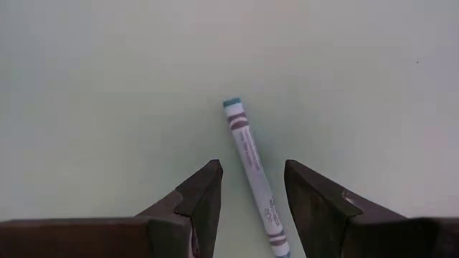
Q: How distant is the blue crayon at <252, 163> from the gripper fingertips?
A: 0.6 centimeters
